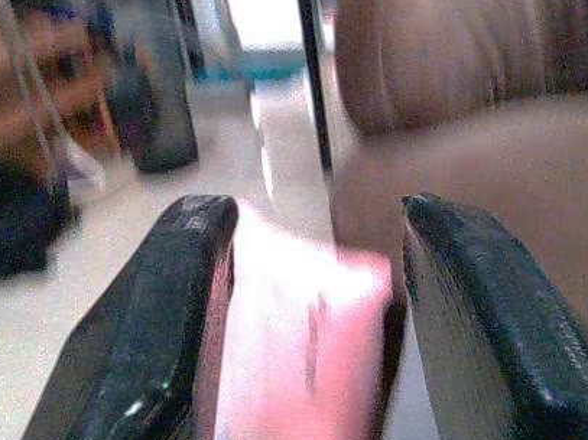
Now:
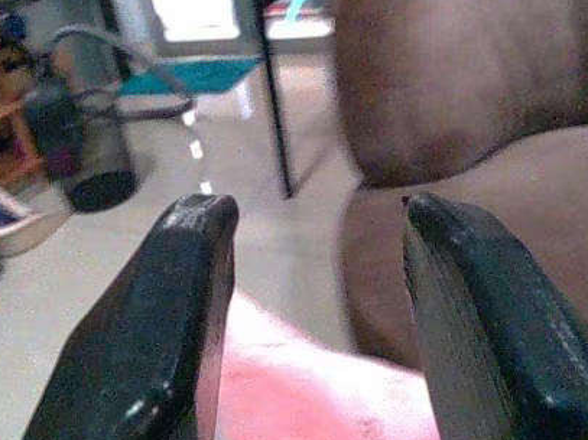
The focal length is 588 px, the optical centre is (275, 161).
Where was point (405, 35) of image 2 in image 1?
[391, 22]
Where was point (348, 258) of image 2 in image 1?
[337, 190]
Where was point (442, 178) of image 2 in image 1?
[421, 137]
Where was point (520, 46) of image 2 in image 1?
[494, 36]
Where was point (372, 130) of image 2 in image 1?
[363, 95]
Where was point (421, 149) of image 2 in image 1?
[402, 112]
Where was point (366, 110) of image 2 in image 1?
[359, 79]
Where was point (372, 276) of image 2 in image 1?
[349, 200]
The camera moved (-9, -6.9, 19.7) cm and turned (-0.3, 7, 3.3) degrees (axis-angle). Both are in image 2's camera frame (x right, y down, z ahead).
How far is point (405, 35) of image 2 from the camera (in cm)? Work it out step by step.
Same point in image 1: (391, 22)
Lens distortion: small
Without the rotation = (391, 22) rotated by (0.3, -7, -3.3) degrees = (310, 17)
Shift in x = 310 - 405 = -95 px
Pixels from centre = 310 - 275 = 35 px
Depth = (focal length * move right - pixels from centre * move ahead) / shift = (588 * (-9) - 35 * 19.7) / (-95) = (-5292 - 689.5) / (-95) = -5981.5 / (-95) = 63.0 cm
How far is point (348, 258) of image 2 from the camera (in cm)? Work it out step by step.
Same point in image 1: (337, 190)
Lens distortion: small
Without the rotation = (337, 190) rotated by (0.3, -7, -3.3) degrees = (266, 185)
Shift in x = 266 - 348 = -82 px
Pixels from centre = 266 - 275 = -9 px
Depth = (focal length * move right - pixels from centre * move ahead) / shift = (588 * (-9) - (-9) * 19.7) / (-82) = (-5292 - (-177.3)) / (-82) = -5114.7 / (-82) = 62.4 cm
